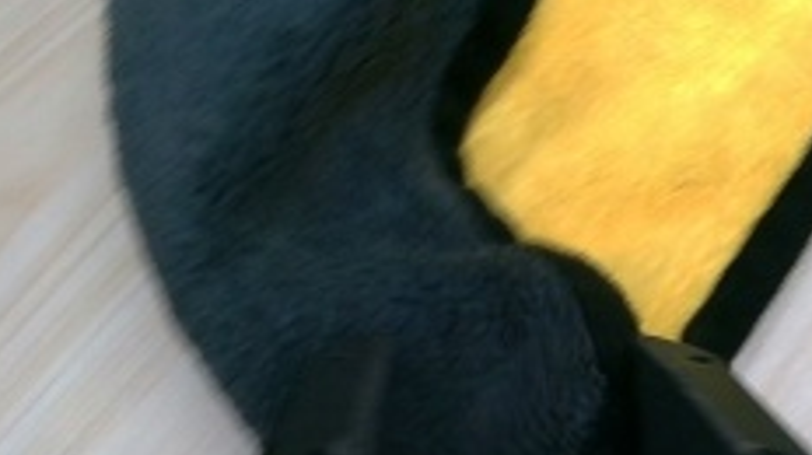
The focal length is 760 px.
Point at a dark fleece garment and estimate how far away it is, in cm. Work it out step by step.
Location: (313, 40)
Endpoints: (185, 328), (551, 252)
Span in the image = √((551 − 185)² + (328 − 252)²) = 374 px
Real span ≈ 5.4 cm
Distance from the camera = focal length × real span / span in the image = 760 × 5.4 / 374 = 11.0 cm
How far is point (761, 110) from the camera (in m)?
0.139
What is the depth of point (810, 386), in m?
0.120
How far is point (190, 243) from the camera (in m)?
0.110
